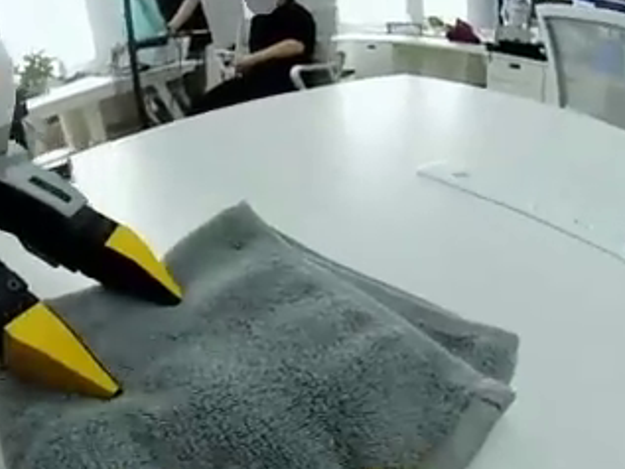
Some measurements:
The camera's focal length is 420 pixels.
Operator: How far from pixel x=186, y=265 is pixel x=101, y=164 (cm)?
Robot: They're about 37.1 cm apart.
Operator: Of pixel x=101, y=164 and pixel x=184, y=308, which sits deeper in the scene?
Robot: It would be pixel x=101, y=164.
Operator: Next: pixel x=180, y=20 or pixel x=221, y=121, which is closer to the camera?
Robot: I'd say pixel x=221, y=121.
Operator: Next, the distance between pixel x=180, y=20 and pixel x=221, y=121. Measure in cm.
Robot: Estimated: 205.5 cm.
